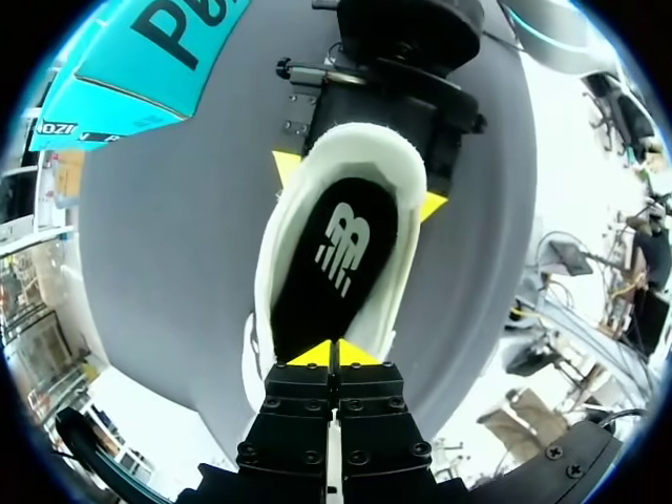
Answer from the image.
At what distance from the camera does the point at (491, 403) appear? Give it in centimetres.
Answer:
126 cm
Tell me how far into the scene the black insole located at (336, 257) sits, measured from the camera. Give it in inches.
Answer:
6 in
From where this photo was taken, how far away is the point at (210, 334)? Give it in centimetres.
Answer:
21 cm
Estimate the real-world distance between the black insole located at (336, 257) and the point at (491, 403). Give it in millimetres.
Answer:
2145 mm
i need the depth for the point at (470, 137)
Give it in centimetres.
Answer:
16 cm
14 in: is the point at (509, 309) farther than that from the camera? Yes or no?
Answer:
No
